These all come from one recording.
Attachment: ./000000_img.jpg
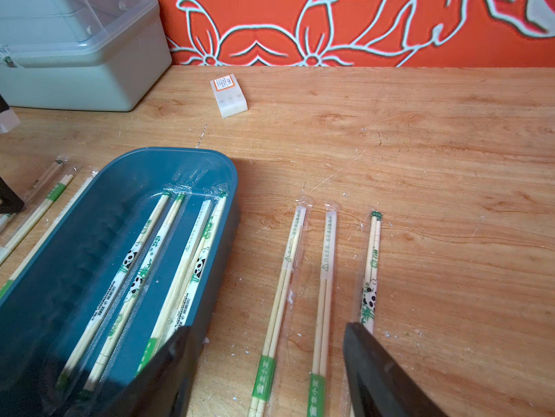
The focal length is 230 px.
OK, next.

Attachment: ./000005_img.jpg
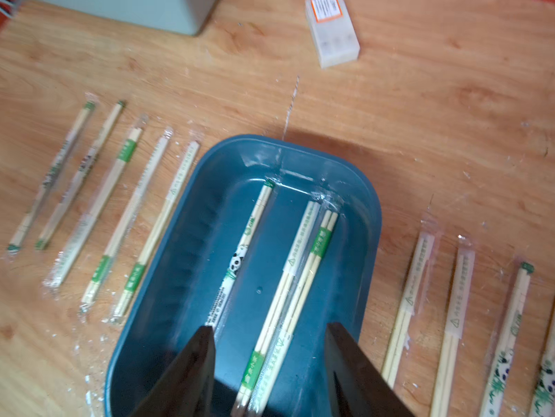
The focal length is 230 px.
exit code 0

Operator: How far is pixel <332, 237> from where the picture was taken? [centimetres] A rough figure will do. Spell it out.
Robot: twenty-four centimetres
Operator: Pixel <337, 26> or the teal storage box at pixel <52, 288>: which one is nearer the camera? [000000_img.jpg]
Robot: the teal storage box at pixel <52, 288>
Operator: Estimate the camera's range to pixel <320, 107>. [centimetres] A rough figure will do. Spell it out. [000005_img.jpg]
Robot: twenty-nine centimetres
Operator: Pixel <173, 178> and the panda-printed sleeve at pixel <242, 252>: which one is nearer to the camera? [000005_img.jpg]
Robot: the panda-printed sleeve at pixel <242, 252>
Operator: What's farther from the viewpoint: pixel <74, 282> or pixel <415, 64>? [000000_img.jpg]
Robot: pixel <415, 64>
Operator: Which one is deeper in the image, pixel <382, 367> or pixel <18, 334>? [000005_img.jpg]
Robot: pixel <18, 334>
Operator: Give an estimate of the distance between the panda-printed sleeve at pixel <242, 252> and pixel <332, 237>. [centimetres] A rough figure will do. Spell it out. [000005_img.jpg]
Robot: nine centimetres
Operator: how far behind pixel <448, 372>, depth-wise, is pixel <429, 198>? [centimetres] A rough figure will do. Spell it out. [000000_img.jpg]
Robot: nine centimetres
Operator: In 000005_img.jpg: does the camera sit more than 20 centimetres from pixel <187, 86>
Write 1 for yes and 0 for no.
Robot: 1
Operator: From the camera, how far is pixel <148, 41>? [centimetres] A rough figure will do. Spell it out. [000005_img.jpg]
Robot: thirty-four centimetres
